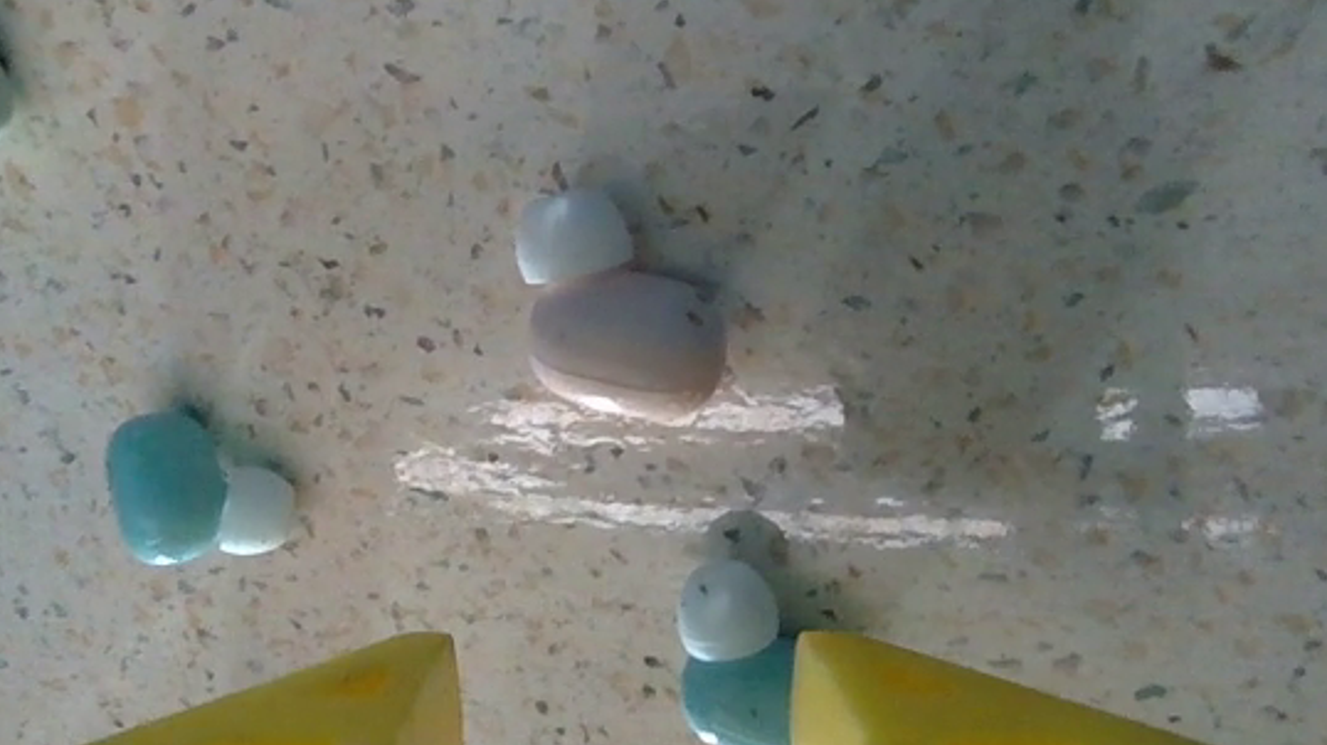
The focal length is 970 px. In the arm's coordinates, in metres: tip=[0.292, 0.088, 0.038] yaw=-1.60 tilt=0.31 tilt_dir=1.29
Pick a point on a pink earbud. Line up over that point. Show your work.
Pink earbud: pixel (625, 341)
Going straight down, the gripper lands at: (693, 519)
Offset right in the picture: about -0.005 m
Offset up in the picture: about 0.028 m
Picture right, in the arm's axes = (cos(yaw), sin(yaw)) = (cos(-1.60), sin(-1.60)) = (-0.029, -1.000)
Picture up, in the arm's axes = (-sin(yaw), cos(yaw)) = (1.000, -0.029)
Move = offset right * picture right + offset up * picture up = -0.005 * (-0.029, -1.000) + 0.028 * (1.000, -0.029) = (0.028, 0.004) m
Target = tip + move = (0.292, 0.088) + (0.028, 0.004) = (0.320, 0.092) m
Distance to move = sqrt(0.028^2 + 0.004^2) = 0.028 m
Already lined up (within 0.02 m)? 0.028 >= 0.02, so no
